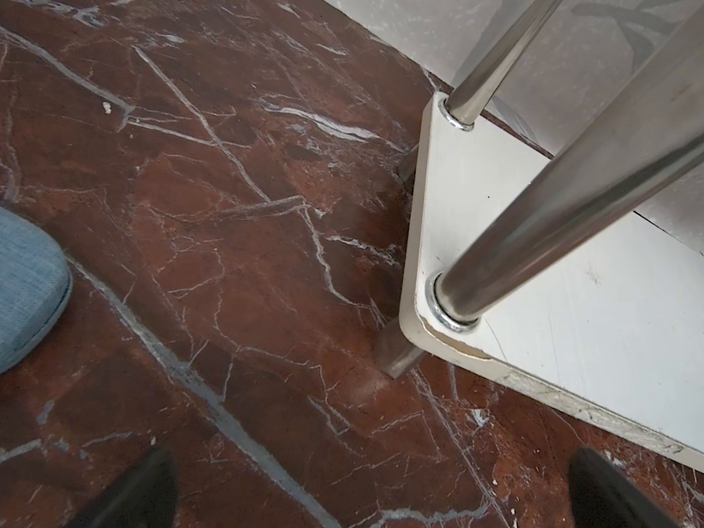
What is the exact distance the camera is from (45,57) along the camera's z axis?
0.253m

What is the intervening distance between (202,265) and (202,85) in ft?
0.467

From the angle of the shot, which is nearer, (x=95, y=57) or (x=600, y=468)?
(x=600, y=468)

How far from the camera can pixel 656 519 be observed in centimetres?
7.0

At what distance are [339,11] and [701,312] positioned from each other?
0.437 meters

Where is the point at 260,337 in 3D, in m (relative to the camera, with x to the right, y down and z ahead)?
(-0.046, 0.035, 0.221)

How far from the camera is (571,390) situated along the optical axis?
20.3 centimetres

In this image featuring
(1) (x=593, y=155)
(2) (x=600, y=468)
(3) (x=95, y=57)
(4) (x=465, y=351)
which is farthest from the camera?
(3) (x=95, y=57)

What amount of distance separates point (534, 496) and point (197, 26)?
1.276 ft

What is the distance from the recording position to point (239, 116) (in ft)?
0.974

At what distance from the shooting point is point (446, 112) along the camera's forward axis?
0.957 feet

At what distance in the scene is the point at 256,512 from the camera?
0.598 feet

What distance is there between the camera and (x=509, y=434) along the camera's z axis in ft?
0.844

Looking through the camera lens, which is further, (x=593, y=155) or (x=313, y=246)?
(x=313, y=246)

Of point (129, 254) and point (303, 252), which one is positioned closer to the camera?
point (129, 254)

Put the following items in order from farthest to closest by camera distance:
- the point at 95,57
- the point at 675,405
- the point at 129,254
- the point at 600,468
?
the point at 95,57
the point at 675,405
the point at 129,254
the point at 600,468

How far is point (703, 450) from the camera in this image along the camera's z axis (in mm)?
223

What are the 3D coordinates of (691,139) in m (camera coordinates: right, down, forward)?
(0.093, -0.032, 0.107)

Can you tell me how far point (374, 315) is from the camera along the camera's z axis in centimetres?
26.0

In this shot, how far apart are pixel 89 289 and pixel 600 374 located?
25.7cm

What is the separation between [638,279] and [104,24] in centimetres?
41.2

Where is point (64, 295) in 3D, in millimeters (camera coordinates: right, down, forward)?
(-116, 11, 177)

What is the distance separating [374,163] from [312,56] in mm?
126
